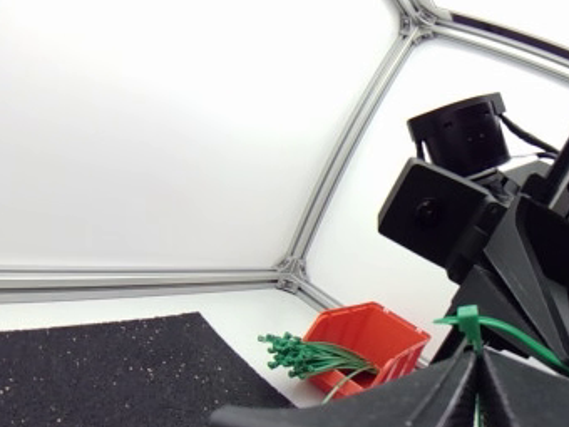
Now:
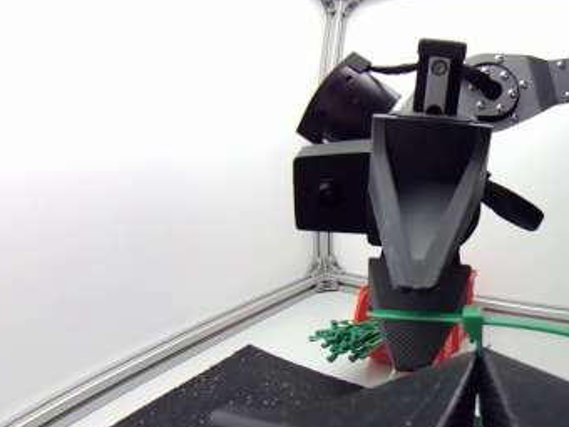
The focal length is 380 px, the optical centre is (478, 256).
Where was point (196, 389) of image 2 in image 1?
[136, 333]
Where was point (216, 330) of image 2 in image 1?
[168, 283]
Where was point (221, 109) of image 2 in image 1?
[267, 80]
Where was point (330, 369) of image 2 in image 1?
[266, 373]
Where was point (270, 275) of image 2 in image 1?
[240, 253]
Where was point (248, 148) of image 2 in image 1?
[273, 127]
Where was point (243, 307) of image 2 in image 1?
[204, 272]
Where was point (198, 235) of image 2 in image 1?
[193, 186]
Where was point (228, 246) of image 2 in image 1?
[215, 210]
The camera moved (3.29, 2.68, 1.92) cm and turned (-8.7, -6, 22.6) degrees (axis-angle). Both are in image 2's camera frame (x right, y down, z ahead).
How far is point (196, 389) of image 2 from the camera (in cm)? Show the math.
In image 1: (136, 333)
Lens distortion: too large to triangulate
Depth by eye ≈ 41.8 cm
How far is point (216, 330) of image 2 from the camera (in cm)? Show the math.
In image 1: (168, 283)
Lens distortion: too large to triangulate
Depth by eye ≈ 58.3 cm
